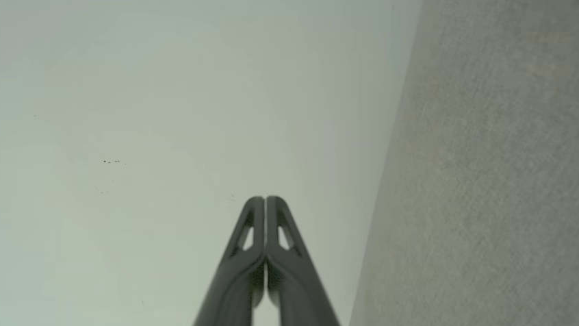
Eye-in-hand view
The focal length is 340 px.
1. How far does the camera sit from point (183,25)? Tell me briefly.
Roughly 21.2 inches from the viewpoint.
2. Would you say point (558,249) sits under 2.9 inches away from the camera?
no
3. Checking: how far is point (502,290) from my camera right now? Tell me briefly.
Maybe 8.0 inches.
